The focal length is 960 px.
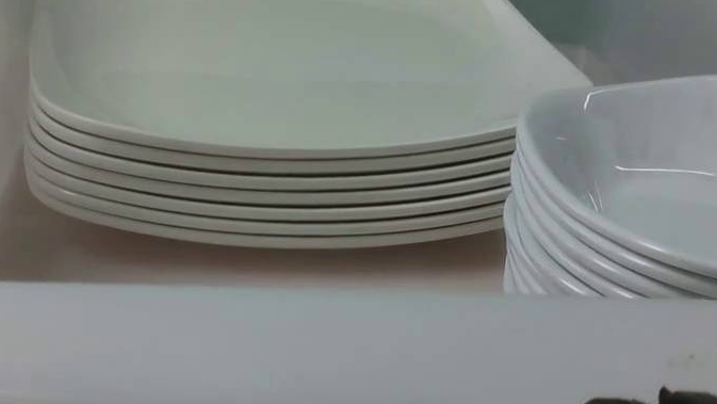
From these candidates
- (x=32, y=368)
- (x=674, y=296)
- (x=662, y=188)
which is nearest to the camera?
(x=32, y=368)

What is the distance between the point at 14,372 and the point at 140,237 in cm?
27.7

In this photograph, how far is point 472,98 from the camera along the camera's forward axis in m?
0.457

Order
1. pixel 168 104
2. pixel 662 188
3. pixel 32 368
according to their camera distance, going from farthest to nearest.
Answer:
pixel 168 104
pixel 662 188
pixel 32 368

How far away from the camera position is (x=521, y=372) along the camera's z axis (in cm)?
13.6

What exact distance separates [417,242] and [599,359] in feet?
0.807

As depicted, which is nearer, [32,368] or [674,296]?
[32,368]

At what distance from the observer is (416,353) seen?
137 mm

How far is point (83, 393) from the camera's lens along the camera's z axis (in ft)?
0.426

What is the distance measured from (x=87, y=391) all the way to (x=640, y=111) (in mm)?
280

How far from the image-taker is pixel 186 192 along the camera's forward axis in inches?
14.10

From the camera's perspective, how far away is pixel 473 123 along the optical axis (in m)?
0.438

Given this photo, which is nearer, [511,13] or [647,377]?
[647,377]

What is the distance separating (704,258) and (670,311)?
0.415 ft

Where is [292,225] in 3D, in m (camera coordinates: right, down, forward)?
(-0.025, 0.009, 0.369)

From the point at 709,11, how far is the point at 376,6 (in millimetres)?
167

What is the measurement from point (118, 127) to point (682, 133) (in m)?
0.206

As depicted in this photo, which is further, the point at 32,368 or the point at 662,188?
the point at 662,188

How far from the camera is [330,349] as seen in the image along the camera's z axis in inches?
5.42

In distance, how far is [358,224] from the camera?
37.4cm

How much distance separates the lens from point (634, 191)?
35.8cm

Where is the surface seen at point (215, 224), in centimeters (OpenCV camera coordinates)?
(-5.5, 0.9, 36.6)

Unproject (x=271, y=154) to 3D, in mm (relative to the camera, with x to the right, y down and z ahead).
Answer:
(-32, -18, 352)
